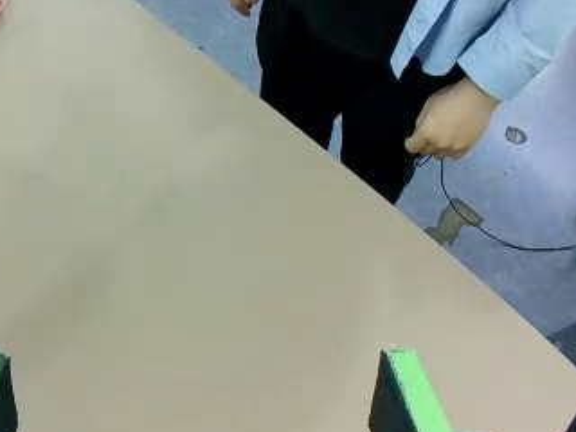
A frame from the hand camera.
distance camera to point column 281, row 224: 708 millimeters
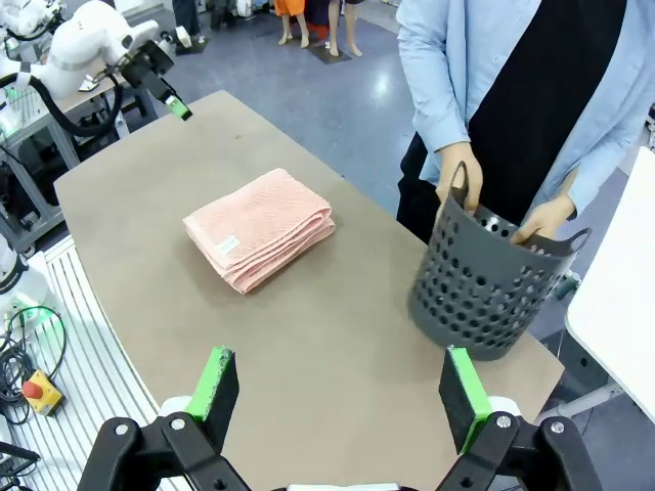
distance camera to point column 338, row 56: 3063 millimeters
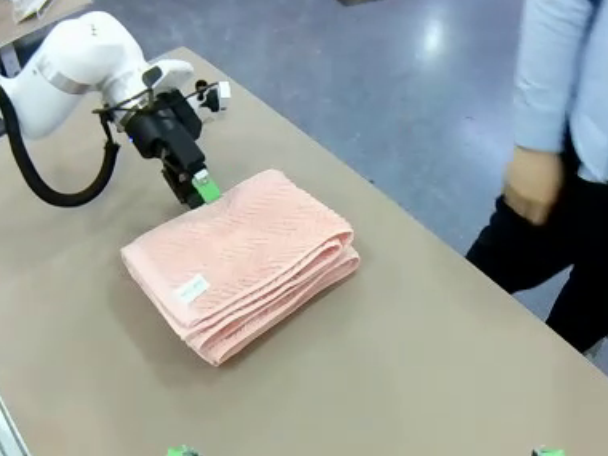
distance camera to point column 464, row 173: 2154 millimeters
